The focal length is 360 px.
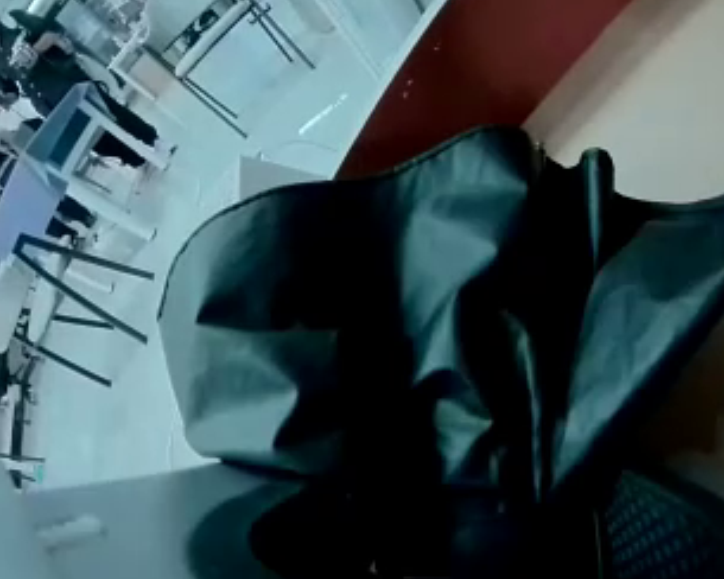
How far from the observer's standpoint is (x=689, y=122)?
116mm

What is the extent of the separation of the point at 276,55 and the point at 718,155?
2498 mm

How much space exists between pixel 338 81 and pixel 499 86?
4.728 ft

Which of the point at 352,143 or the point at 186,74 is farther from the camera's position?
the point at 186,74

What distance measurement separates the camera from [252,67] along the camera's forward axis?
7.323 feet

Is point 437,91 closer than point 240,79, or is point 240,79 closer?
point 437,91

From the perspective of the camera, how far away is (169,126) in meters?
2.947

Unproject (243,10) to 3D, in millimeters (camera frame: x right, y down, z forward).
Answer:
(-600, -1170, 1363)

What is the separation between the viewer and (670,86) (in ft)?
0.402

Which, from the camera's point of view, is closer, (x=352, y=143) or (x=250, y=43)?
(x=352, y=143)

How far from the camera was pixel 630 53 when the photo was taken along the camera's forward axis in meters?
0.140

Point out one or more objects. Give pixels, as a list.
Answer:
- umbrella [466,359]

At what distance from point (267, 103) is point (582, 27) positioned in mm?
1903

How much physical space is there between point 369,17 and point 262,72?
5.936 feet

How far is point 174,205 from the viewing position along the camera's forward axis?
1.979 meters

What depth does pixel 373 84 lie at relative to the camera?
1.233 metres

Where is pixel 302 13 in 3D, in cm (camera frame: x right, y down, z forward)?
(-30.9, -107.6, 125.5)

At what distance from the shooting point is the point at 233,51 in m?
2.832
